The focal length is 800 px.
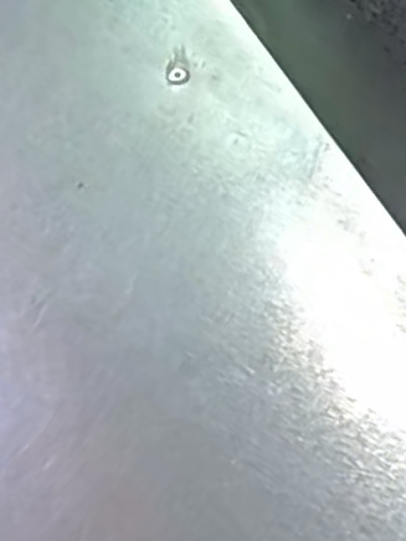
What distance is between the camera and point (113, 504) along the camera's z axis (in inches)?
12.39

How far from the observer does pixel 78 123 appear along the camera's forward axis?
1.291ft

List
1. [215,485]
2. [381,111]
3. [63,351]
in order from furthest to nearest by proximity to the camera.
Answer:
[381,111] → [63,351] → [215,485]

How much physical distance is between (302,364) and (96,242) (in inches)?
4.25

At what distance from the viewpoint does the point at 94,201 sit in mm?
371

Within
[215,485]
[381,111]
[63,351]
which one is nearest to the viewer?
[215,485]

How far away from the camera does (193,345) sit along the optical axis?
0.333 m

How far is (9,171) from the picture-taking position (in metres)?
0.384

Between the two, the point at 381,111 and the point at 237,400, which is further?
the point at 381,111

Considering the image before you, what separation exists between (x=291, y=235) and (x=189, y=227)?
1.78 inches

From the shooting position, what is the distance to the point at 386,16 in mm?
433

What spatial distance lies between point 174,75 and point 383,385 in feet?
0.600

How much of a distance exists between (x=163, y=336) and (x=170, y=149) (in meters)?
0.093

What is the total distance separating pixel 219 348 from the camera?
331 mm

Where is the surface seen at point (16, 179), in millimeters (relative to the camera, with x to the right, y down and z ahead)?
(-85, -43, 382)

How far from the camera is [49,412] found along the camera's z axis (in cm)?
33.2

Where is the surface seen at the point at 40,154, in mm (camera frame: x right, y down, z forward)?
(-76, -55, 387)

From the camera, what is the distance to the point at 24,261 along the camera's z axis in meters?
0.361

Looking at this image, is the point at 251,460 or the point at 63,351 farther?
the point at 63,351

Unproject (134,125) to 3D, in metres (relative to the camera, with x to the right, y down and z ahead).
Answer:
(-0.032, -0.070, 0.385)

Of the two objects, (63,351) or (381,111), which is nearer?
(63,351)

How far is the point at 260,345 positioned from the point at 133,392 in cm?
5.4

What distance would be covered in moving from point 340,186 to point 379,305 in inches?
2.36
